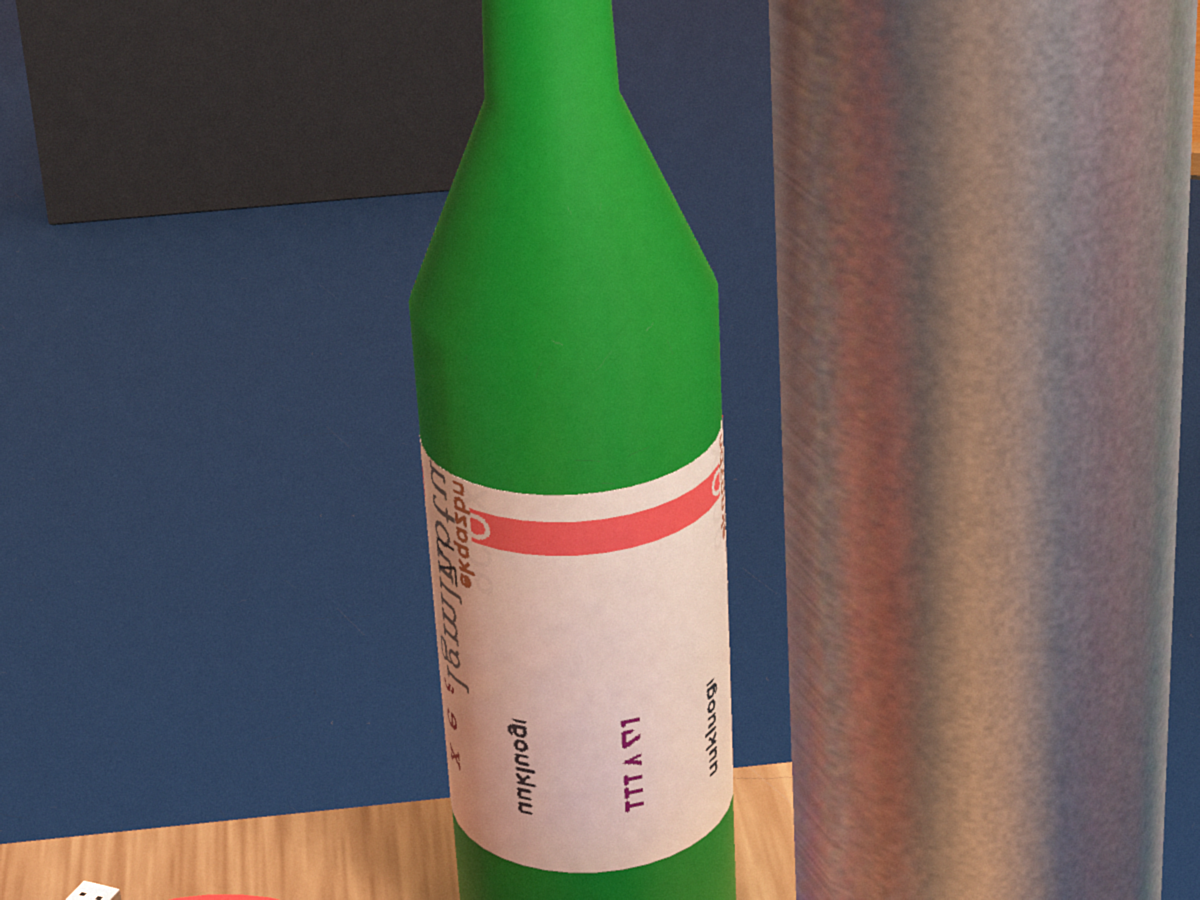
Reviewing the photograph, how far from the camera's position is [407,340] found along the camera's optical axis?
2.954 m

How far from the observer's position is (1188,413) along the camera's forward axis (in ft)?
8.914

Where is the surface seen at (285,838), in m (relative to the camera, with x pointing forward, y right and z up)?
(0.804, -0.091, -0.112)

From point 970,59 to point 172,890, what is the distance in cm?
50.5

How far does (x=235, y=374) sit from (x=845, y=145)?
2.580 metres

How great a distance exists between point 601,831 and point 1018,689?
341 millimetres

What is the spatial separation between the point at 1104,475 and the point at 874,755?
0.053 m

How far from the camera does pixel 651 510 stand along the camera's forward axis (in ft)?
2.204

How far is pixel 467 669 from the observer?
70.2cm

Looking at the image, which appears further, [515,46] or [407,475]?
[407,475]

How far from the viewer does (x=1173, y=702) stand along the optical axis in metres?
2.259

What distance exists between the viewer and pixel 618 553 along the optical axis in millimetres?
673

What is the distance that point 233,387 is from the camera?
2.871 metres

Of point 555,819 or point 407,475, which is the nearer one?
point 555,819

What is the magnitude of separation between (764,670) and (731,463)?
0.378 meters

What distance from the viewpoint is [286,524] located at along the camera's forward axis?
260.1 centimetres

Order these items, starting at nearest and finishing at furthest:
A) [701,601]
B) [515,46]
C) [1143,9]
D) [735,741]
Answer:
[1143,9] < [515,46] < [701,601] < [735,741]

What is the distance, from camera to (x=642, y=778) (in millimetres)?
704

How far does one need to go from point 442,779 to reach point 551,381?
1588 mm

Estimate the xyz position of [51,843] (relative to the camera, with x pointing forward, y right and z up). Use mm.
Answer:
(807, -159, -114)

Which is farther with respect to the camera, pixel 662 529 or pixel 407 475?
pixel 407 475

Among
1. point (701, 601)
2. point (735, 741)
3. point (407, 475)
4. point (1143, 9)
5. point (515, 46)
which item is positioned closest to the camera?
point (1143, 9)

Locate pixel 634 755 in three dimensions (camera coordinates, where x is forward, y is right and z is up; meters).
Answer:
(0.700, 0.009, -0.077)
